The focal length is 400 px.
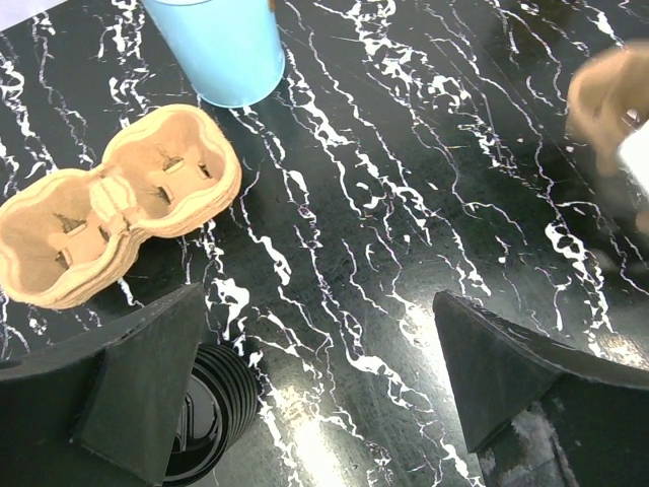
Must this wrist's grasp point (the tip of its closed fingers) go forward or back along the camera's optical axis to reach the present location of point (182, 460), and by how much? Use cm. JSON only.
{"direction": "forward", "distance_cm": 12.3}

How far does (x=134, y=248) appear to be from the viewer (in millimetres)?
337

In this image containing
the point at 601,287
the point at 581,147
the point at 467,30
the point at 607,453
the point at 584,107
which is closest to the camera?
the point at 607,453

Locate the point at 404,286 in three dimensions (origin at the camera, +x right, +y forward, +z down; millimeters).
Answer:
(73, 369, 37)

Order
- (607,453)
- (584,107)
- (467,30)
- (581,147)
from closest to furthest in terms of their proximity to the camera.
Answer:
(607,453)
(584,107)
(581,147)
(467,30)

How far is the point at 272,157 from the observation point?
0.405 m

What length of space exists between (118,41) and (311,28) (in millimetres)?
222

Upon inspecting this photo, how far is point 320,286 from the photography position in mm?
373

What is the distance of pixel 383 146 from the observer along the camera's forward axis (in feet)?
1.318

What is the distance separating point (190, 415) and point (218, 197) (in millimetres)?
169

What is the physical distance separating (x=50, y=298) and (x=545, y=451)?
1.141 ft

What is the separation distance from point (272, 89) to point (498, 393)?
1.301 ft

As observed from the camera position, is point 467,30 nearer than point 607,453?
No

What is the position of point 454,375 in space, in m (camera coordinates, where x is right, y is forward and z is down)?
(0.042, 0.128, 0.042)

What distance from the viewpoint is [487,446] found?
10.3cm

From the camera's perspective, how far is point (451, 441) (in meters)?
0.337

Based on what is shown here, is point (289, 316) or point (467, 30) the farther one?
point (467, 30)

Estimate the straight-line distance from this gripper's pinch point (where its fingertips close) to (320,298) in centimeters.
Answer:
22.3

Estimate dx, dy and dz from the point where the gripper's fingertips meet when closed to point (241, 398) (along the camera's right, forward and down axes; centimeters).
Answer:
(-6.2, 14.9, 9.5)

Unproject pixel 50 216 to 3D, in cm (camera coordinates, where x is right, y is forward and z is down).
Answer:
(-24.6, 34.9, -2.7)

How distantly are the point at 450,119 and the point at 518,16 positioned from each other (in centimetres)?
14.9

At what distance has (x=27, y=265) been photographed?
32.1 centimetres

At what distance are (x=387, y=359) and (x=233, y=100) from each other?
301 mm

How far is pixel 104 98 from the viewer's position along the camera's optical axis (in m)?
0.431

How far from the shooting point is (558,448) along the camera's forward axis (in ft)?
0.238

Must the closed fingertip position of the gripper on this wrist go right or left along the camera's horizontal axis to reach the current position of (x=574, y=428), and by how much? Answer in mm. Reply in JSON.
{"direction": "right", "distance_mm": 45}
